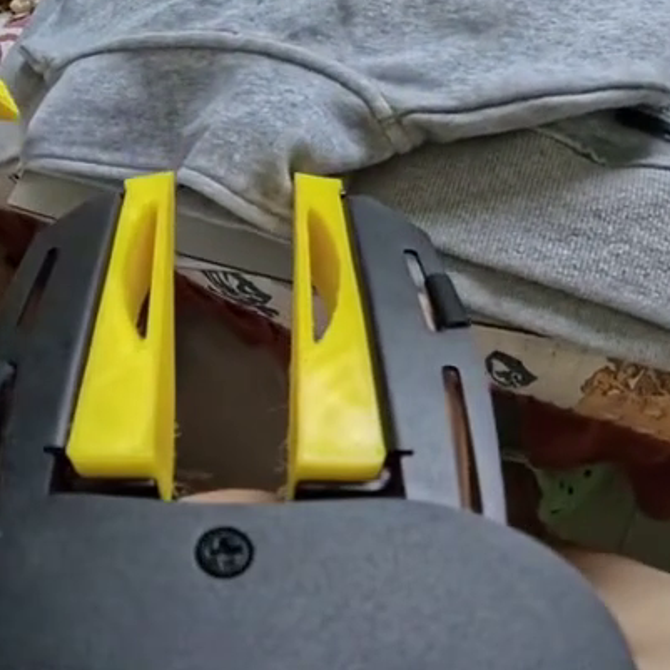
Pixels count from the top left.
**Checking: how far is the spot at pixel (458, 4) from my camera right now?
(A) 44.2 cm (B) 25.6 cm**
B

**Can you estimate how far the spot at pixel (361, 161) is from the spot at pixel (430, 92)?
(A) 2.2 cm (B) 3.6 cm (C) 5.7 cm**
C

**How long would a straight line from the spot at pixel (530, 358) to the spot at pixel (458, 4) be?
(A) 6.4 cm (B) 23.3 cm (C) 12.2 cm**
B

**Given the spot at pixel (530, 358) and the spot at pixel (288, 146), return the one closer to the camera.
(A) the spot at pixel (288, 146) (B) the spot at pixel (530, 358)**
A

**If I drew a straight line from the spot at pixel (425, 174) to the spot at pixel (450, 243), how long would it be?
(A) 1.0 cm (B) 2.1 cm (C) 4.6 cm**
C

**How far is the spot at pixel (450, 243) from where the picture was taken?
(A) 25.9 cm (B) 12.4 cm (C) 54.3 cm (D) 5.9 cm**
A

